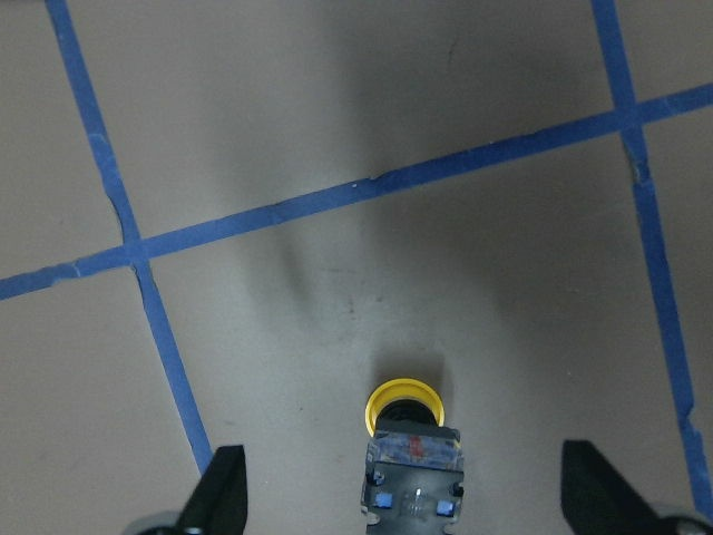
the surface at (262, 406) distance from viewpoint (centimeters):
26.3
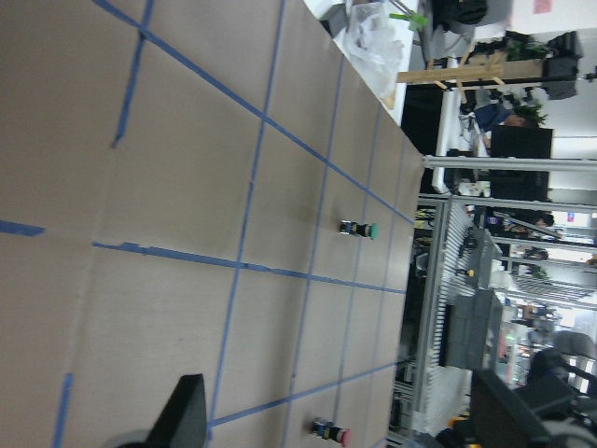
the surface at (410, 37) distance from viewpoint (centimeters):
116.3
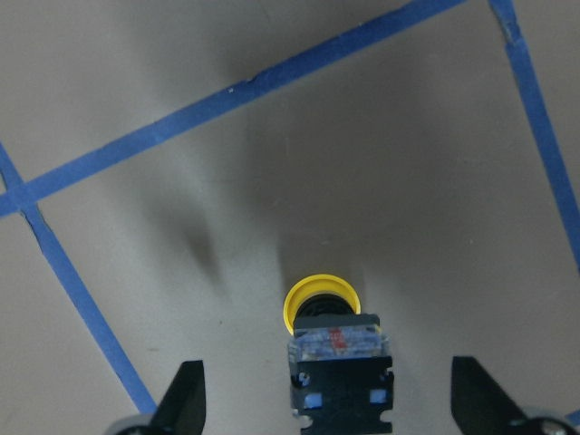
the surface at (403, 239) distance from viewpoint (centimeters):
21.2
